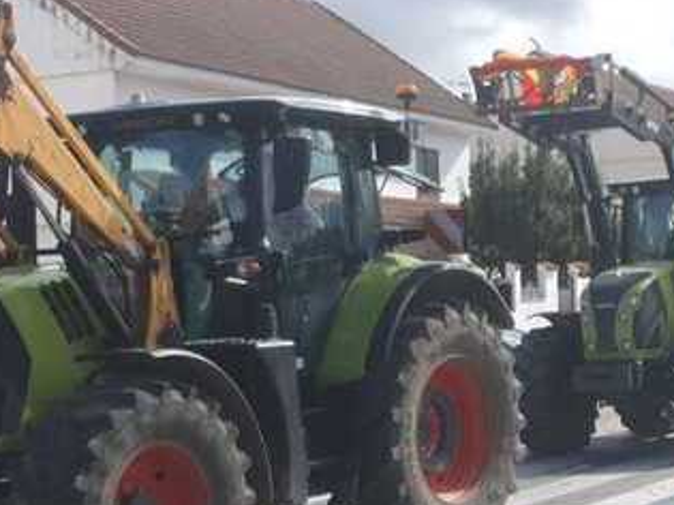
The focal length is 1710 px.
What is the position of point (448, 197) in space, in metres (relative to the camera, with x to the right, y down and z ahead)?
(2.50, -1.24, 38.81)

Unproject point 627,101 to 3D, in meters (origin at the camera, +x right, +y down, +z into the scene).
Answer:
(2.45, -1.29, 14.42)

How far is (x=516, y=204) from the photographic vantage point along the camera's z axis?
122 ft

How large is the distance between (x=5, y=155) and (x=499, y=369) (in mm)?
3646

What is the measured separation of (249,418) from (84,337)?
2.93 ft

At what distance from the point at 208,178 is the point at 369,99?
1120 inches

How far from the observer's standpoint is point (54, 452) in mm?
7701

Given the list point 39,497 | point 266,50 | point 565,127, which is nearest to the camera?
point 39,497

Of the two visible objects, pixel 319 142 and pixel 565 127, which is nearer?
pixel 319 142

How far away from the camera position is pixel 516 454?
10972 millimetres

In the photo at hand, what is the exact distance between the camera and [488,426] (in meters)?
10.8

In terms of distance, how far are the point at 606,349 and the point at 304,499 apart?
645 centimetres

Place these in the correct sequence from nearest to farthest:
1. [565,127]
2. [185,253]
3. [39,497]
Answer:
[39,497] → [185,253] → [565,127]

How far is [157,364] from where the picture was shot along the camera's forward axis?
8.47 metres

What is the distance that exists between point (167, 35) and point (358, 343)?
24.6 metres

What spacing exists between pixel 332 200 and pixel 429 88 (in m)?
31.4

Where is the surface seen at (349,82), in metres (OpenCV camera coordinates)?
(0.31, -3.69, 37.84)

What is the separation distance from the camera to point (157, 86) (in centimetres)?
3191

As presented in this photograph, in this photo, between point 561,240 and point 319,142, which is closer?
point 319,142

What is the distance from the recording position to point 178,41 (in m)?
33.8

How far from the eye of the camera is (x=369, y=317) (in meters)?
9.88

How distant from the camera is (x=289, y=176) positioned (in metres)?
9.32

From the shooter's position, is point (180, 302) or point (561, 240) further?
point (561, 240)
